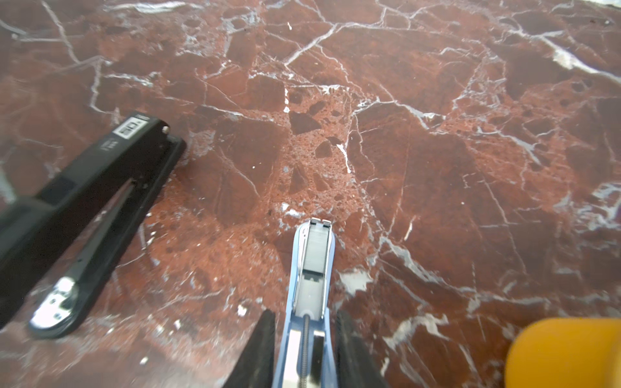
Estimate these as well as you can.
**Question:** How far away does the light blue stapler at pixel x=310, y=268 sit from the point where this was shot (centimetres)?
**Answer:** Somewhere near 12.5 cm.

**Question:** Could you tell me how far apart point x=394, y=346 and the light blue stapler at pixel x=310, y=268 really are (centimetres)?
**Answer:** Roughly 7.2 cm in a straight line.

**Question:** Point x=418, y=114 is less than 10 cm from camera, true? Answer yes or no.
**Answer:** No.

